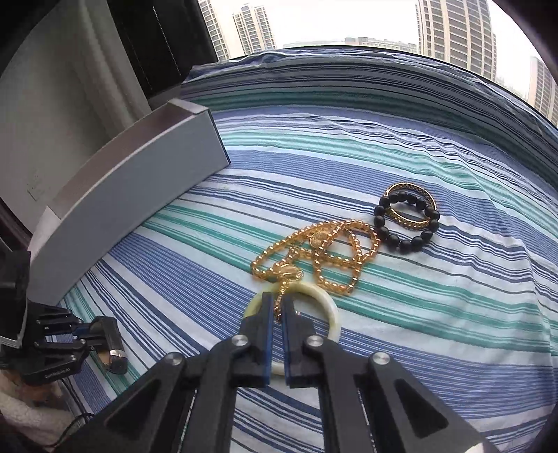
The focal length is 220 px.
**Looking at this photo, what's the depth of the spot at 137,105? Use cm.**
It's roughly 59.6 cm from the lens.

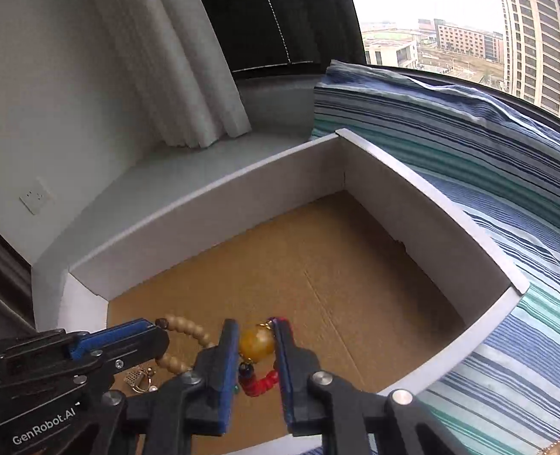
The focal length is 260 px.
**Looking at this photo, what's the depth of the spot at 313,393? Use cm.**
It's roughly 7.1 cm from the lens.

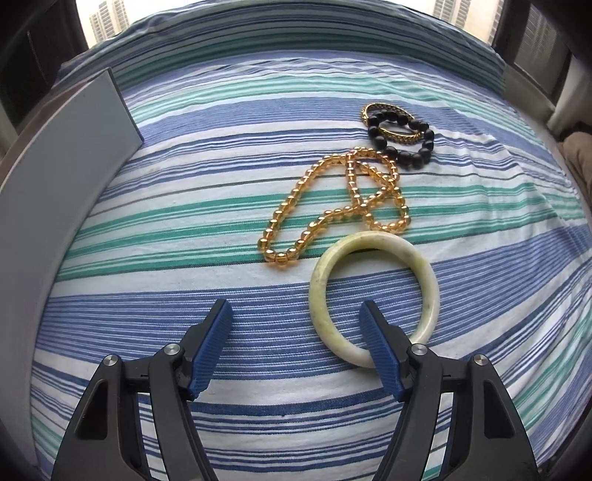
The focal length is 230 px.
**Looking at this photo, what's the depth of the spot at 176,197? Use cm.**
It's roughly 15.5 cm from the lens.

